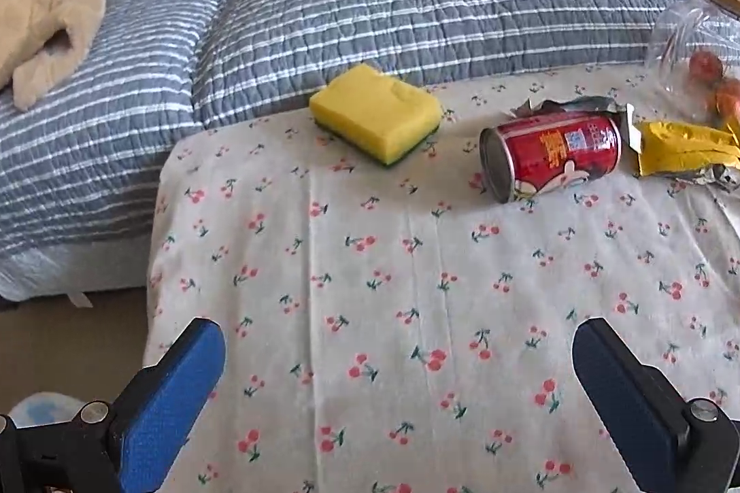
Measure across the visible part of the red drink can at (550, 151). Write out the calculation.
Physical size ≈ 4.7 cm
Edge pixels: (540, 115), (561, 187)
Size in the image = √((561 - 540)² + (187 - 115)²) = 75 px
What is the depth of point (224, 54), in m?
0.37
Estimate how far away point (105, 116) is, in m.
0.33
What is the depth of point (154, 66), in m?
0.36
